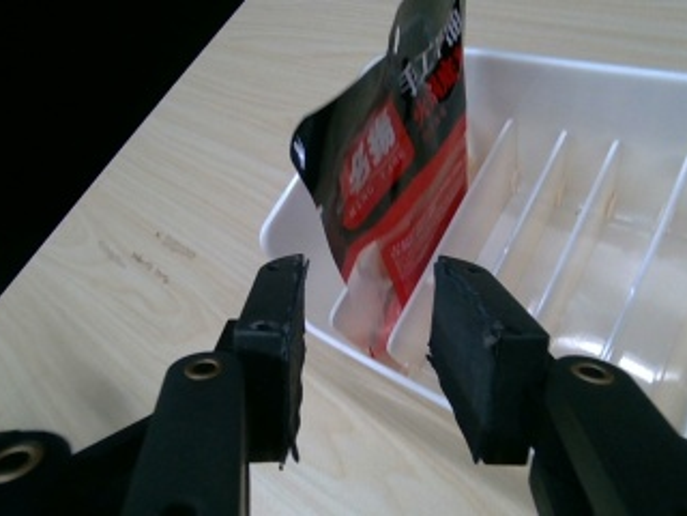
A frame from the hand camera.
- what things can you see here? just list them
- packet, divided tray, table, gripper jaws
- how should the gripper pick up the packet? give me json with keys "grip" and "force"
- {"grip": "pinch the flat faces from both sides", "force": "gentle"}
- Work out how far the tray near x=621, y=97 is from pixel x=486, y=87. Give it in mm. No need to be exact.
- 57 millimetres.
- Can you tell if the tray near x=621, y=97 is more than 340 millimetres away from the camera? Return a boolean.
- False
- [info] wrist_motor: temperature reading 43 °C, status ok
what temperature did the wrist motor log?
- 43 °c
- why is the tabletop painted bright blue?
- it isn't blue, it's a pale wood-look surface.
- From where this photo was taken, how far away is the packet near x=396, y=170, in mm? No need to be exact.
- 172 millimetres.
